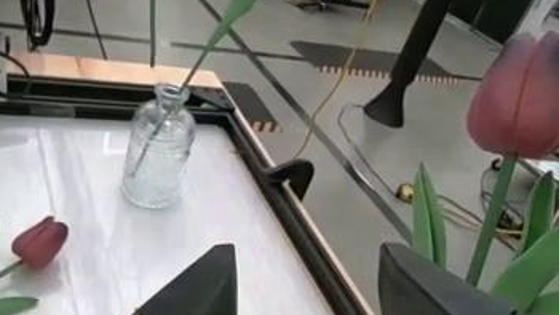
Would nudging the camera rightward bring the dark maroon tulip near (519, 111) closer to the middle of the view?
Yes
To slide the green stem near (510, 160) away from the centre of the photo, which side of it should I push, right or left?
Left
